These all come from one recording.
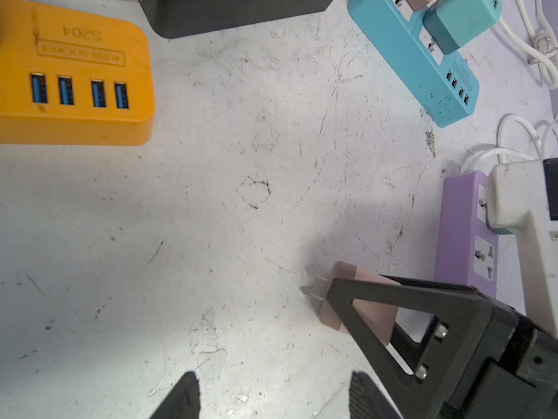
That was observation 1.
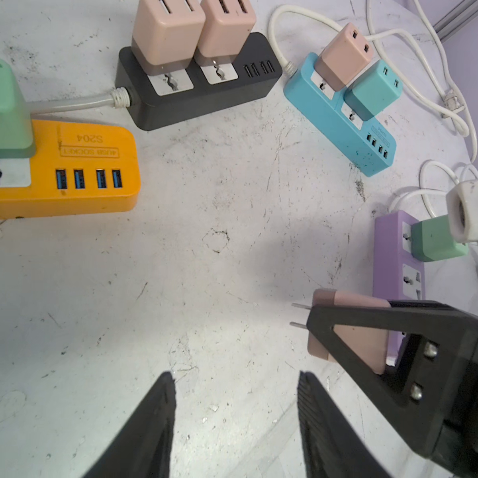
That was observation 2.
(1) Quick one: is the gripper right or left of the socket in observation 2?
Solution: left
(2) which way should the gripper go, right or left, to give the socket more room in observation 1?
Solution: right
